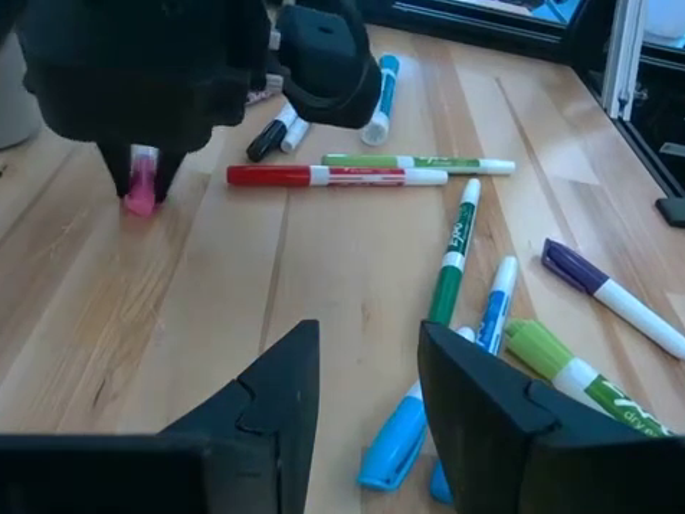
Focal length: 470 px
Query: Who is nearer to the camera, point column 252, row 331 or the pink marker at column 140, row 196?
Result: point column 252, row 331
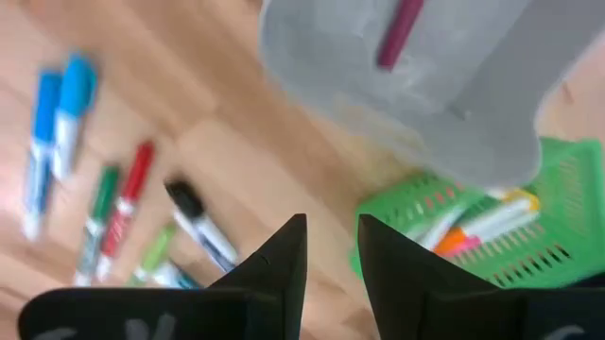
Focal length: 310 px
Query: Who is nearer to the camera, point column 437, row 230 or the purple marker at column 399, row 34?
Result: purple marker at column 399, row 34
